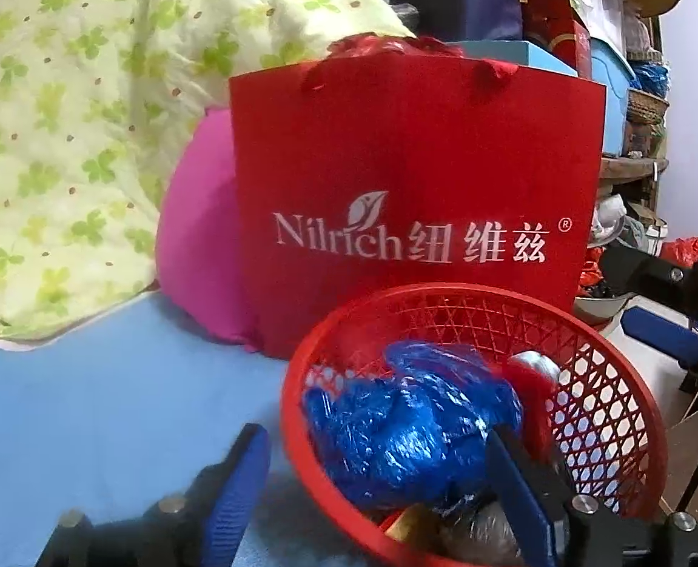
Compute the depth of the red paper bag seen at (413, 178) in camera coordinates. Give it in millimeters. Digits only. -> 275
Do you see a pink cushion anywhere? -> Yes
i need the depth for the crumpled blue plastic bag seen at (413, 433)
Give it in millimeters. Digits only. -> 146
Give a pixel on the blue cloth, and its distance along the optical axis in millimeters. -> (73, 415), 368 mm
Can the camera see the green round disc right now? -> No
